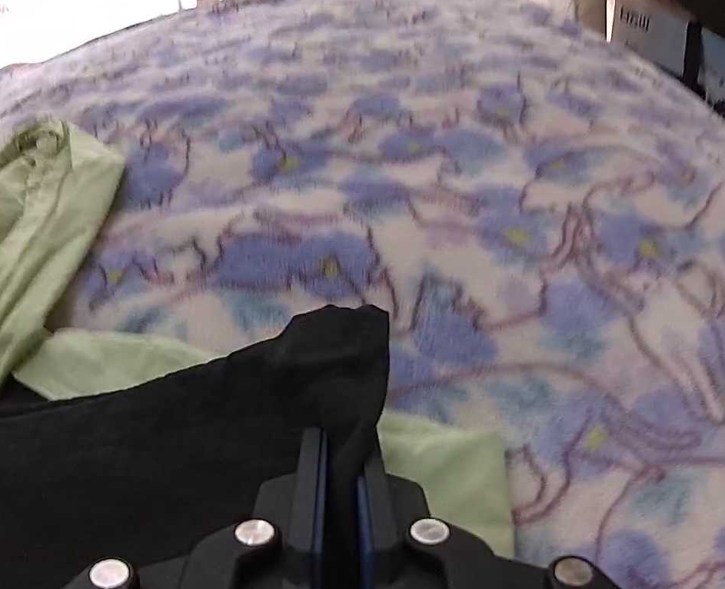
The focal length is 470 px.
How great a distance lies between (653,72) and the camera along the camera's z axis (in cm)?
41.1

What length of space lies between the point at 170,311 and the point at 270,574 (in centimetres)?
18.6

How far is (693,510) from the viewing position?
139 millimetres

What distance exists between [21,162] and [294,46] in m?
0.330

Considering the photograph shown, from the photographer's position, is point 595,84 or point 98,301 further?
point 595,84

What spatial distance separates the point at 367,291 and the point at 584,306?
10.9 centimetres

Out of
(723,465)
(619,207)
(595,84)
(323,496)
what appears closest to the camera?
(323,496)

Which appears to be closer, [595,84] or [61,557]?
[61,557]

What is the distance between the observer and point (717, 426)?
0.529 feet

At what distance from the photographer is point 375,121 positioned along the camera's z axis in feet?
1.145

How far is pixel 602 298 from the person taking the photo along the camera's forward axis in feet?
0.717

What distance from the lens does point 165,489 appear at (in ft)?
0.432

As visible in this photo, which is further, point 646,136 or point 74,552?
point 646,136

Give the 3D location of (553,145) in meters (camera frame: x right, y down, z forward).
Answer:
(0.141, -0.110, 0.314)

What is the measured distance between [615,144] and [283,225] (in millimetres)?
251

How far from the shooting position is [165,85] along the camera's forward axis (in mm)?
441

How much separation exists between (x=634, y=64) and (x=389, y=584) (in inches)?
22.29

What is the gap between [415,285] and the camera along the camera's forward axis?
229mm

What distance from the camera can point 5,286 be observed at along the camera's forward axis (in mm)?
219

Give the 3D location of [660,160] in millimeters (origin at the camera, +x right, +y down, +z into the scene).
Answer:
(220, -100, 286)

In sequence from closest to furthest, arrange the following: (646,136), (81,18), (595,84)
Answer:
(646,136), (595,84), (81,18)

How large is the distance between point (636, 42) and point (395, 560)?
115.6 centimetres

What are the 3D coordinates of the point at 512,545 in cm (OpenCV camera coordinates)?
(5.1, 8.3, 13.5)
